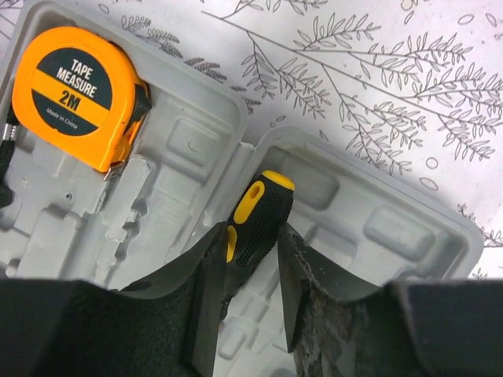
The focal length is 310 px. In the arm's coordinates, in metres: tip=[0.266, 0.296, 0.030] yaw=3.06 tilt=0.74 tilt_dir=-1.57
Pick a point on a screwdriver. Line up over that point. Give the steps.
Screwdriver: at (255, 220)
Where the gripper would land: (252, 230)
Offset right in the picture ≈ 0.003 m
Offset up in the picture ≈ 0.006 m
Picture right, in the arm's axes = (cos(yaw), sin(yaw)) = (cos(3.06), sin(3.06)) = (-0.997, 0.082)
Picture up, in the arm's axes = (-sin(yaw), cos(yaw)) = (-0.082, -0.997)
Move = offset right · picture right + offset up · picture up = 0.003 · (-0.997, 0.082) + 0.006 · (-0.082, -0.997) = (-0.003, -0.006) m
Target = tip + move = (0.266, 0.296) + (-0.003, -0.006) = (0.263, 0.290) m
Distance to move = √((-0.003)² + (-0.006)²) = 0.007 m
Lined up before the move (within 0.02 m)? 0.007 < 0.02, so yes
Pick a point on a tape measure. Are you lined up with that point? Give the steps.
Tape measure: at (81, 97)
Where the gripper would land: (252, 230)
Offset right in the picture ≈ -0.080 m
Offset up in the picture ≈ 0.064 m
Picture right, in the arm's axes = (cos(yaw), sin(yaw)) = (cos(3.06), sin(3.06)) = (-0.997, 0.082)
Picture up, in the arm's axes = (-sin(yaw), cos(yaw)) = (-0.082, -0.997)
Move = offset right · picture right + offset up · picture up = -0.080 · (-0.997, 0.082) + 0.064 · (-0.082, -0.997) = (0.075, -0.070) m
Target = tip + move = (0.266, 0.296) + (0.075, -0.070) = (0.341, 0.226) m
Distance to move = √(0.075² + (-0.070)²) = 0.103 m
Lined up (within 0.02 m)? 0.103 ≥ 0.02, so no
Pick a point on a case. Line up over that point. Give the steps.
Case: at (72, 224)
Where the gripper would land: (252, 230)
Offset right in the picture ≈ -0.098 m
Offset up in the picture ≈ -0.001 m
Picture right, in the arm's axes = (cos(yaw), sin(yaw)) = (cos(3.06), sin(3.06)) = (-0.997, 0.082)
Picture up, in the arm's axes = (-sin(yaw), cos(yaw)) = (-0.082, -0.997)
Move = offset right · picture right + offset up · picture up = -0.098 · (-0.997, 0.082) + (-0.001) · (-0.082, -0.997) = (0.098, -0.007) m
Target = tip + move = (0.266, 0.296) + (0.098, -0.007) = (0.364, 0.289) m
Distance to move = √(0.098² + (-0.007)²) = 0.098 m
Lined up before the move (within 0.02 m)? 0.098 ≥ 0.02, so no
